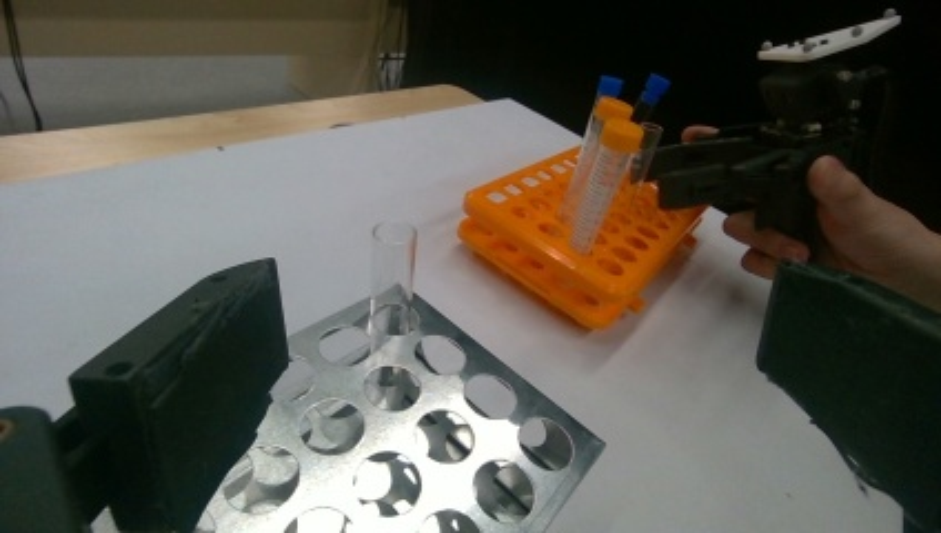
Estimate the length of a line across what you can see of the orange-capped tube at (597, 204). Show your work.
Physical span ~ 8.1 cm
Endpoints: (582, 252), (626, 120)
Span in the image = sqrt((626 - 582)**2 + (252 - 120)**2) = 139 px
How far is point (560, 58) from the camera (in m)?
1.259
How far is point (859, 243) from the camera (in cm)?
30.7
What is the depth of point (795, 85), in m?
0.308
